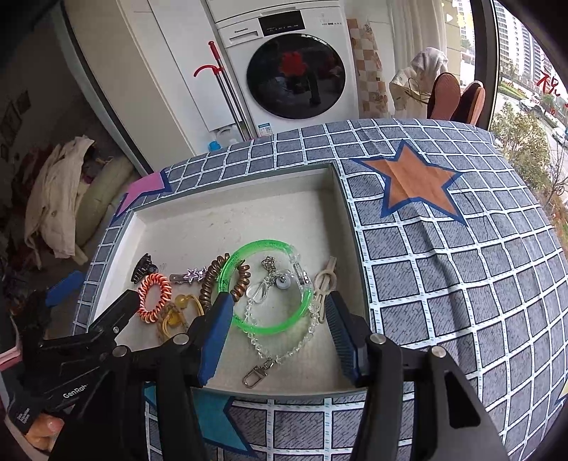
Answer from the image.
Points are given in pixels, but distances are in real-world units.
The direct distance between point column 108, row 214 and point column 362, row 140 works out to 38.3 inches.
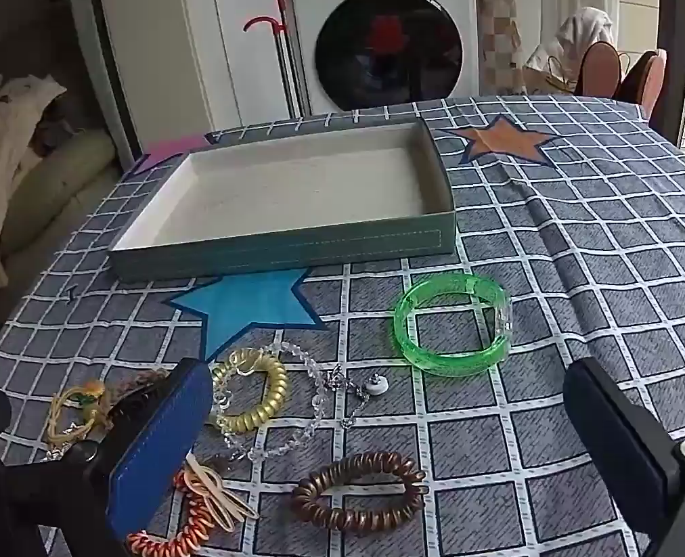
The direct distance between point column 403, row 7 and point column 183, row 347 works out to 50.2 inches.
